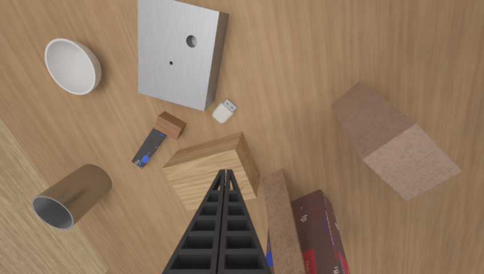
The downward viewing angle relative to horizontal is 62 deg.
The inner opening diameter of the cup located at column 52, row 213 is 3.0 inches.
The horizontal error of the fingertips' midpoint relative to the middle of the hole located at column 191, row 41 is 4.3 inches.
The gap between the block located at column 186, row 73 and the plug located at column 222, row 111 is 0.4 inches.
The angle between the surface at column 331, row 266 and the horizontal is 90 deg.
